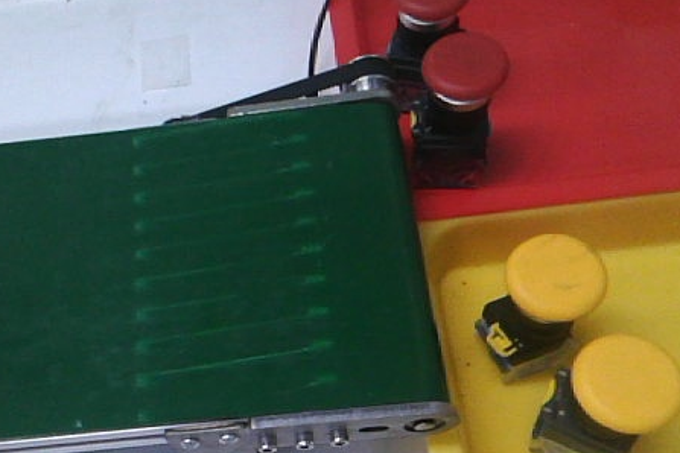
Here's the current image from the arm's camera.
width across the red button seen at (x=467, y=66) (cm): 3.7
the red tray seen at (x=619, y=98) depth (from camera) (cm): 41.0
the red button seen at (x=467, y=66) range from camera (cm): 33.4
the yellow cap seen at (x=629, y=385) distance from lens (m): 0.270
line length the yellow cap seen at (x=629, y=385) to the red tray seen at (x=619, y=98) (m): 0.214
